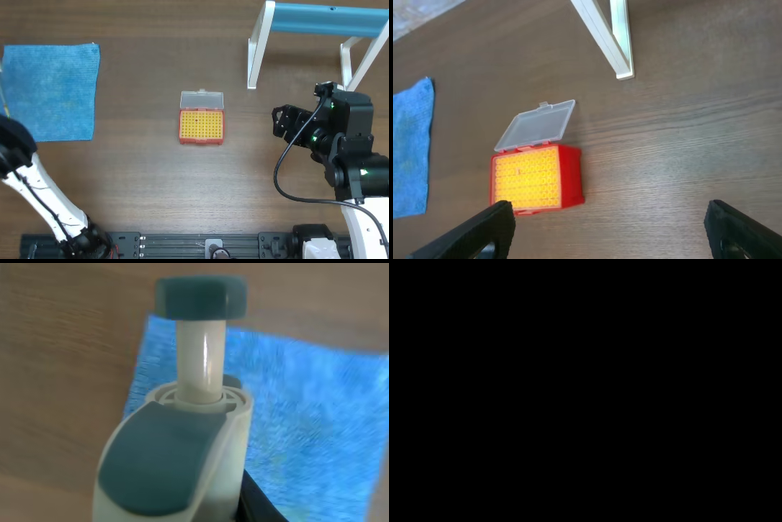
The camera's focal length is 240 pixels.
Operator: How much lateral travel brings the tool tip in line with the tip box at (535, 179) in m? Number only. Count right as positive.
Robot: -0.102
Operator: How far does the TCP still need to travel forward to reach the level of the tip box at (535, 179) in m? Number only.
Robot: 0.172
